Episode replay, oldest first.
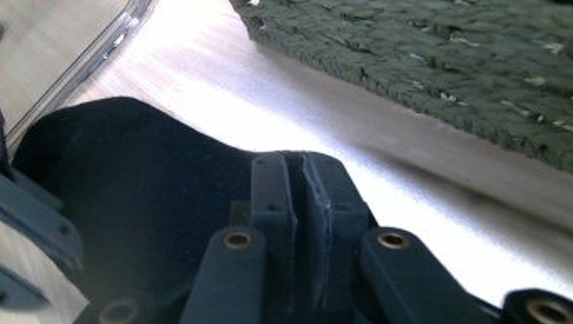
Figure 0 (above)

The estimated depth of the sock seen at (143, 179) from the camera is 148 millimeters.
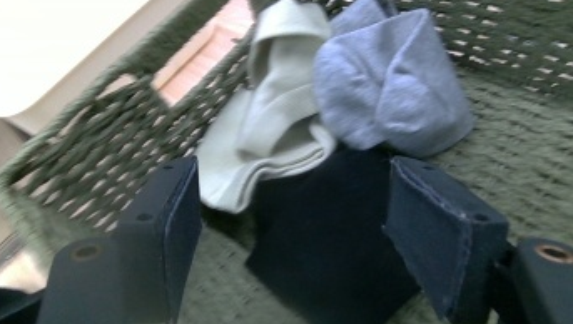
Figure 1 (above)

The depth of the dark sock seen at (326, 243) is 192 millimeters.
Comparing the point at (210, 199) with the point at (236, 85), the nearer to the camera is the point at (210, 199).
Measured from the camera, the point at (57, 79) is 242 millimeters away.
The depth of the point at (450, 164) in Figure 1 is 232 millimeters.
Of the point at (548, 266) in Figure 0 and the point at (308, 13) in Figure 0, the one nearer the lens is the point at (548, 266) in Figure 0.
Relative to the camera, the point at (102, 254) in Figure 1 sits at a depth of 63 millimeters.
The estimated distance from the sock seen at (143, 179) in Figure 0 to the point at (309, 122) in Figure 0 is 73 millimeters.
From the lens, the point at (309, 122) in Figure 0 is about 138 millimeters away.
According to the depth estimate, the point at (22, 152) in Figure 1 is 155 millimeters from the camera.
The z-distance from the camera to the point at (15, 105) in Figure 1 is 238 millimeters.
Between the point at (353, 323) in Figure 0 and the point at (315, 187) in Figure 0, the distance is 31 millimeters.
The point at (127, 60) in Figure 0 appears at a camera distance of 196 millimeters.
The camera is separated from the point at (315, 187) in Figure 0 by 87 millimeters.
